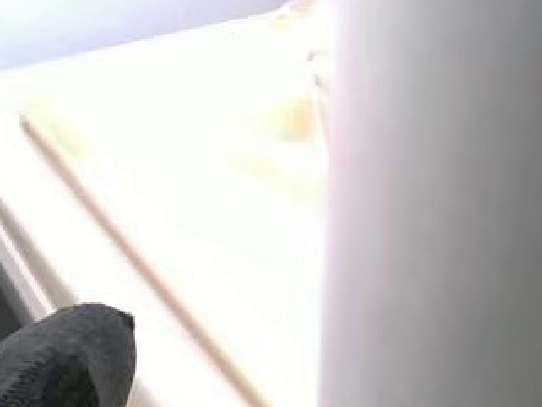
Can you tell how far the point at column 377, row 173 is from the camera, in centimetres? around 4.6 cm
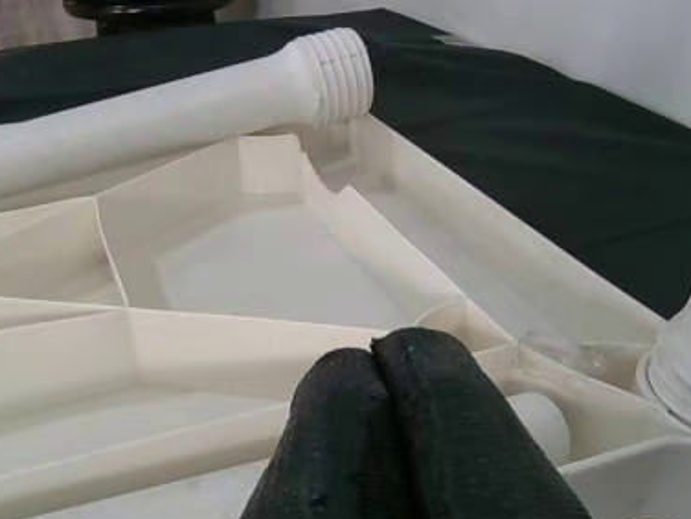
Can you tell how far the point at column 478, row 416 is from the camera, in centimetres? around 7.3 cm
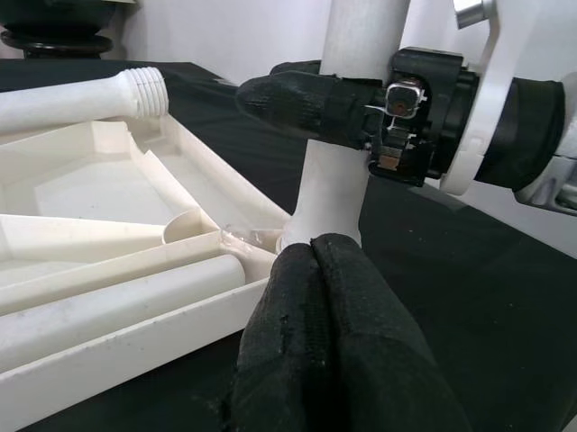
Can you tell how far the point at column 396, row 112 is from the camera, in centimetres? around 14.3 cm
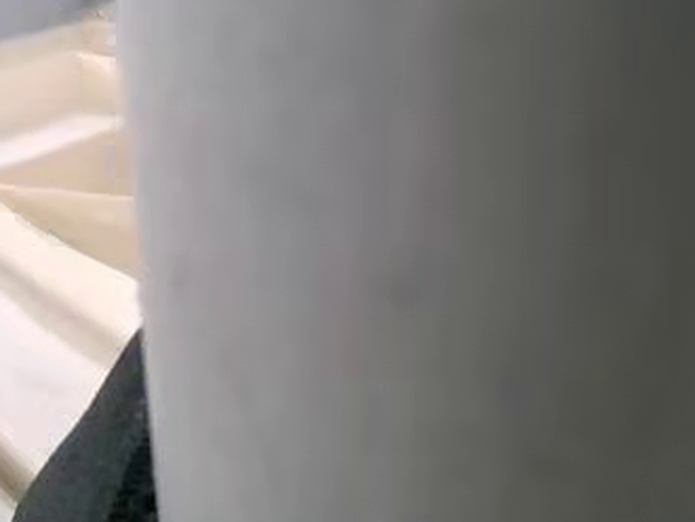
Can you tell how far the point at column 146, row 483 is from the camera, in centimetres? around 6.4 cm
